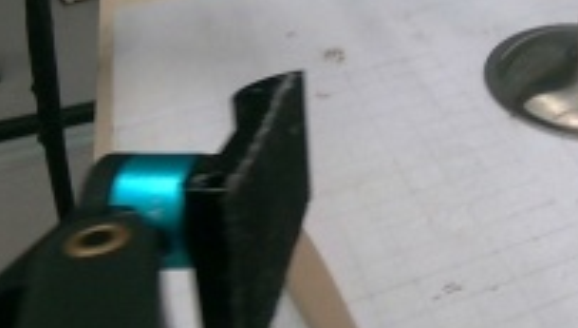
Depth reading at pixel (126, 132)? In meters, please.
Answer: Pixel (126, 132) has a depth from the camera of 0.45 metres.
Next, the distance between pixel (24, 104) and pixel (95, 41). In meters, please.
Answer: The real-world distance between pixel (24, 104) and pixel (95, 41) is approximately 0.31 metres.
Which has the larger depth value, pixel (24, 104) or pixel (152, 115)?
Answer: When pixel (24, 104) and pixel (152, 115) are compared by camera distance, the farther is pixel (24, 104).
Tell me the distance from the camera to pixel (75, 92). In meters, please.
Answer: In camera coordinates, pixel (75, 92) has a depth of 1.70 metres.
Pixel (95, 41) vs pixel (163, 69): is the first one nearer the camera?
Answer: no
Compute the norm of the vector from pixel (75, 92) to pixel (126, 132). In meters, please.
Answer: The distance separating pixel (75, 92) and pixel (126, 132) is roughly 1.32 metres.
